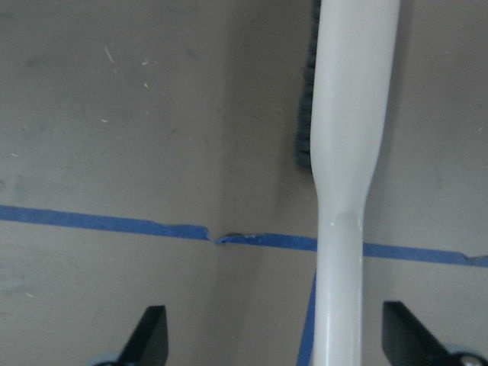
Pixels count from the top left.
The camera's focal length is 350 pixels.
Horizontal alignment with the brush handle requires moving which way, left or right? right
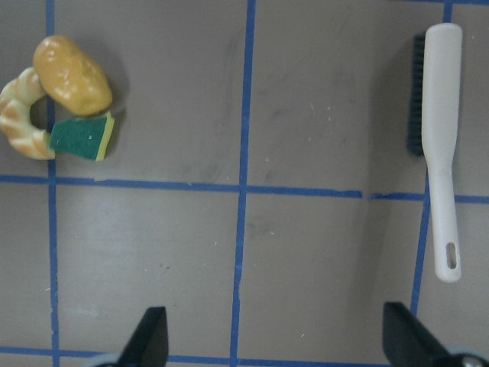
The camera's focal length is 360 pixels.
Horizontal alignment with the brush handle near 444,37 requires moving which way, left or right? right
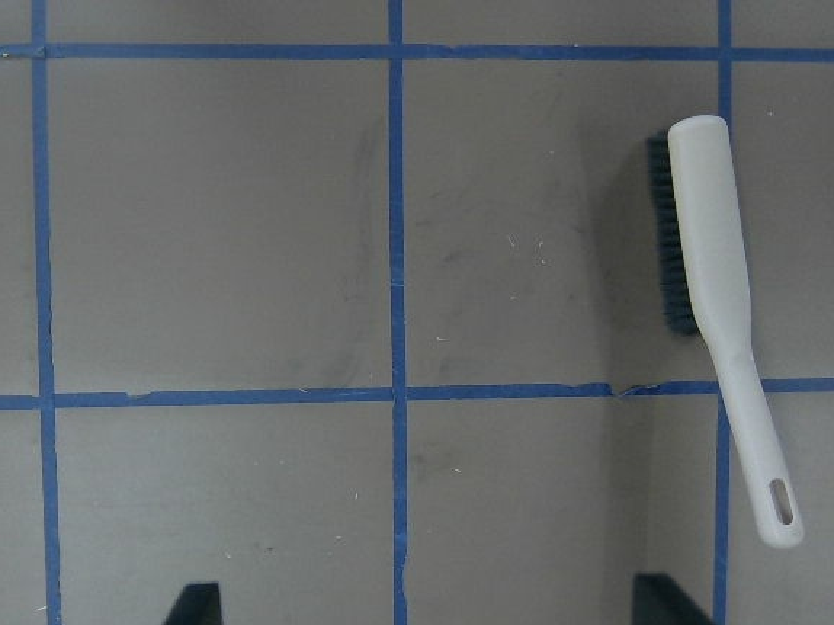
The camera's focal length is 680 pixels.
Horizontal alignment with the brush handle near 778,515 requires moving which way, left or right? right
